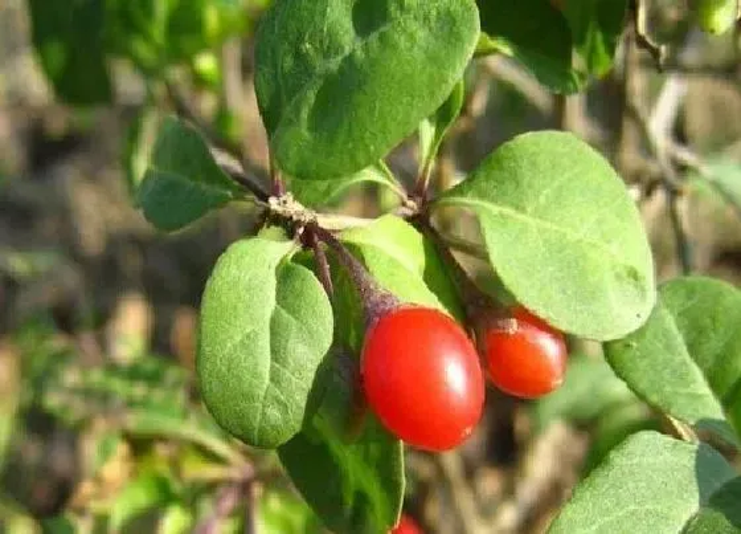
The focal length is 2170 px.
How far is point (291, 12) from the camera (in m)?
0.192
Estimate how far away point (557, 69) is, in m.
0.213
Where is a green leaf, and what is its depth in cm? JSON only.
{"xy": [561, 235], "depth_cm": 19.7}
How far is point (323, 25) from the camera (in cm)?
19.0
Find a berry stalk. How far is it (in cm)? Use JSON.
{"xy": [360, 280], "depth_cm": 19.4}
